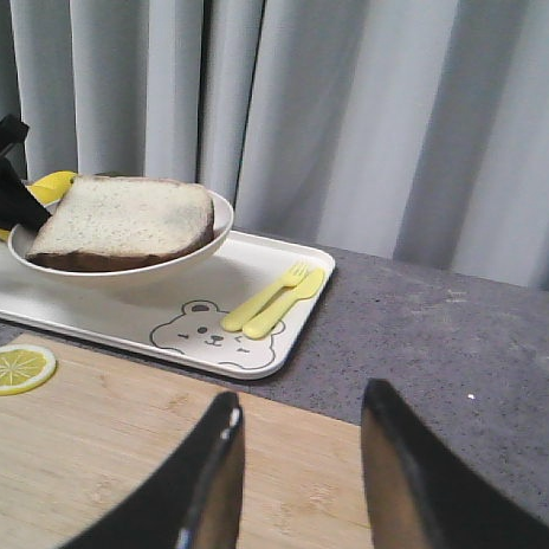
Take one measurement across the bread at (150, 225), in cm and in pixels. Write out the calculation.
Real span ≈ 14.4 cm
Endpoints: (46, 222), (212, 228)
Span in pixels = √((212 − 46)² + (228 − 222)²) = 166 px
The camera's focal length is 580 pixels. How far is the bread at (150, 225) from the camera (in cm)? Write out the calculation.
Depth = focal length × real span / span in pixels = 580 × 14.4 / 166 = 50.3 cm
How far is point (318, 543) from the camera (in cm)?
33.1
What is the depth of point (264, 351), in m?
0.516
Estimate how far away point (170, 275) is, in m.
0.484
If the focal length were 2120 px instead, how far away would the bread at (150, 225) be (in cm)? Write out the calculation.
Depth = focal length × real span / span in pixels = 2120 × 14.4 / 166 = 183.9 cm
